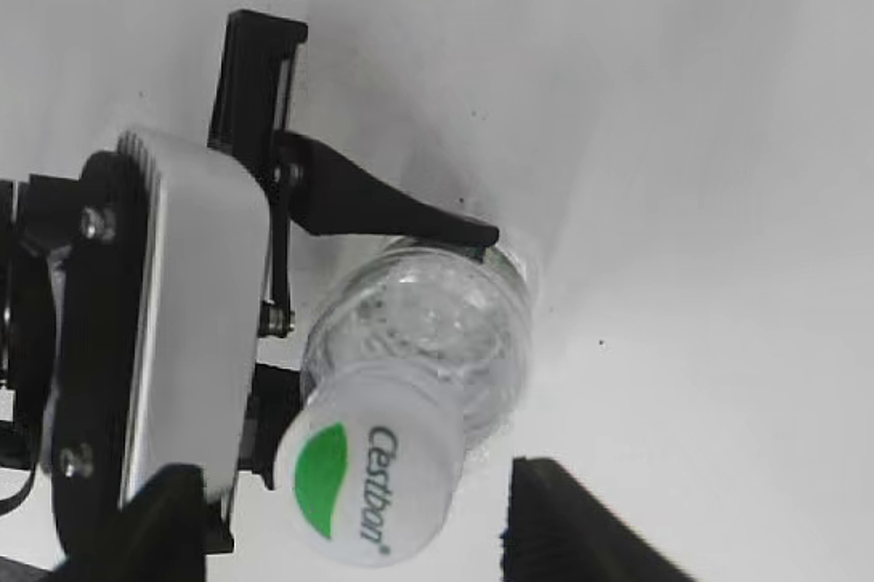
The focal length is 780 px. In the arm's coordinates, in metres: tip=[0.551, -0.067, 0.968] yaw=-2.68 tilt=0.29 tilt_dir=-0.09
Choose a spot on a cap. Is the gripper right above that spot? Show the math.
Cap: at (364, 481)
Where the gripper would land: (375, 483)
Gap right in the picture ~ -0.001 m
Gap up in the picture ~ 0.000 m
Picture right, in the arm's axes = (cos(yaw), sin(yaw)) = (cos(-2.68), sin(-2.68)) = (-0.895, -0.445)
Picture up, in the arm's axes = (-sin(yaw), cos(yaw)) = (0.445, -0.895)
Move = gap right * picture right + gap up * picture up = -0.001 * (-0.895, -0.445) + 0.000 * (0.445, -0.895) = (0.001, 0.000) m
Goal = tip + move = (0.551, -0.067) + (0.001, 0.000) = (0.552, -0.067) m
Distance to move = sqrt(0.001**2 + 0.000**2) = 0.001 m
Lined up (within 0.02 m)? 0.001 < 0.02, so yes
